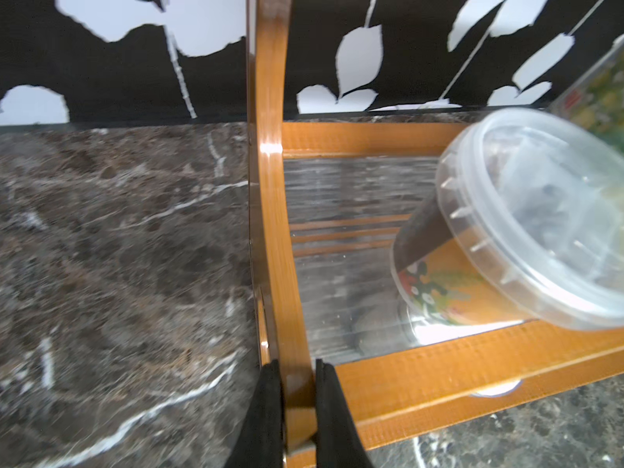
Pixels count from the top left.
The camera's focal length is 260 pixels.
camera to point <108, 153> distance pls
I need it in cm.
=> around 30.2 cm
Is point <6, 363> nearer the camera than point <329, 22> is? (Y/N)
=> Y
Which has the lower depth value, point <556, 240> or point <586, 429>?
=> point <556, 240>
point <93, 153> vs point <603, 217>, which is further away
=> point <93, 153>
